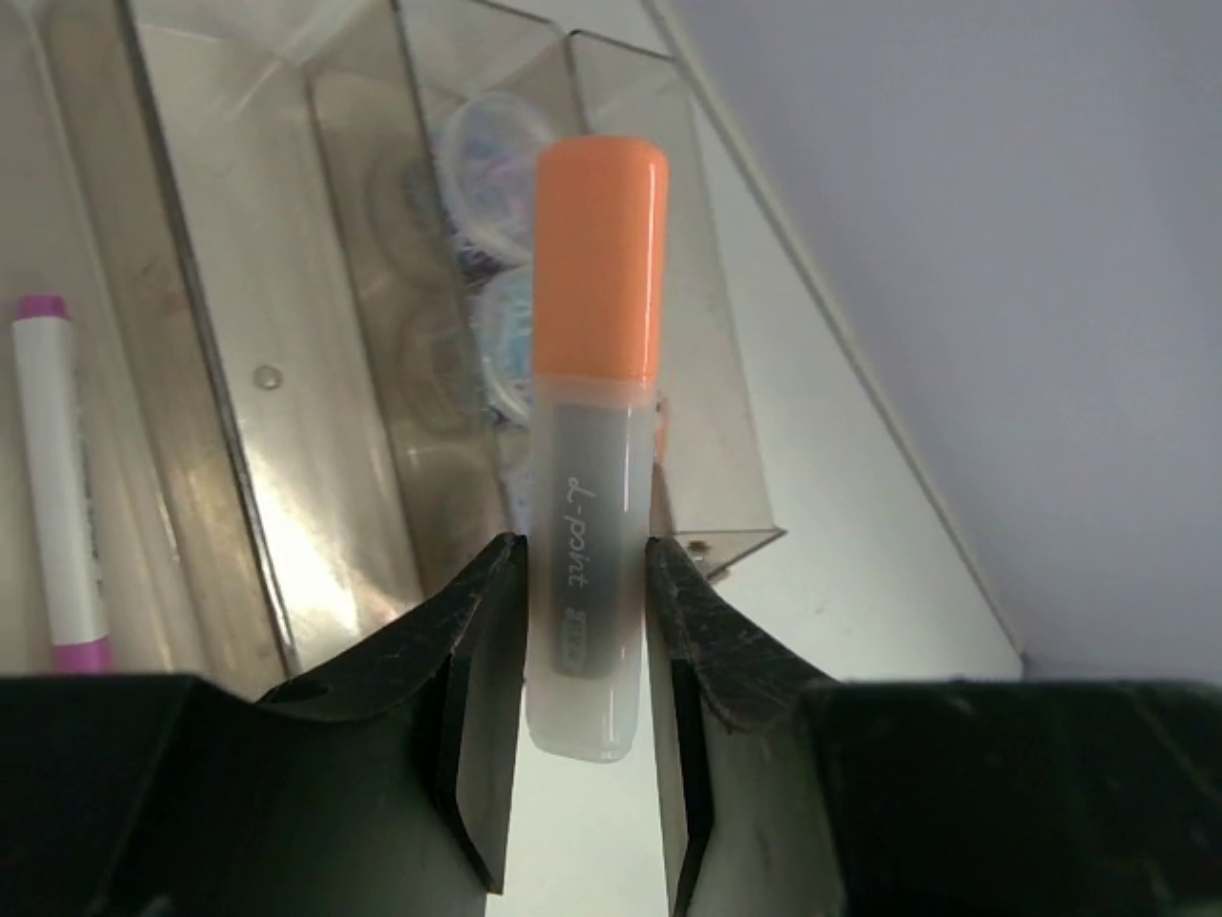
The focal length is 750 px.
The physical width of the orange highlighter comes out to 23 mm.
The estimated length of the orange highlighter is 116 mm.
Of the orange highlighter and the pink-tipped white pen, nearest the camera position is the orange highlighter.
